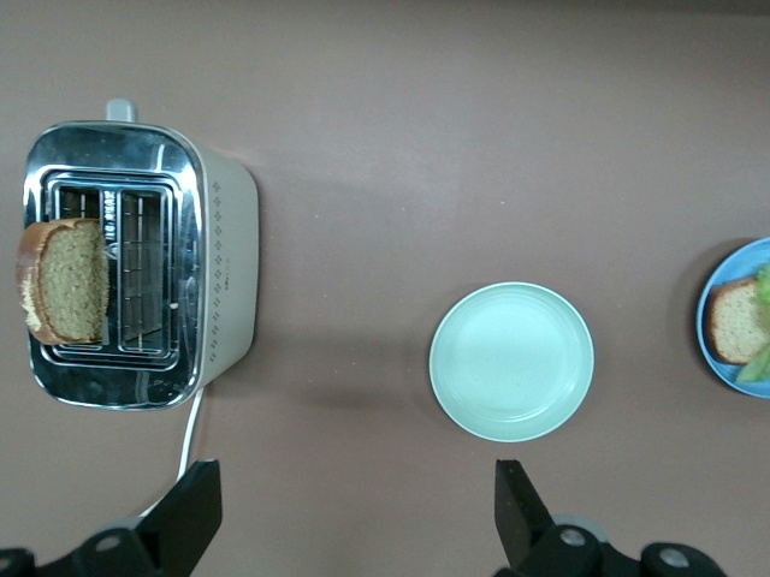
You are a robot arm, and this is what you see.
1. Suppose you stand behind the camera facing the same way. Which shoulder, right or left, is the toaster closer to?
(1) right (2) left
(2) left
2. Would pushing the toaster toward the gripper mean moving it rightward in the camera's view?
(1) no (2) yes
(2) yes
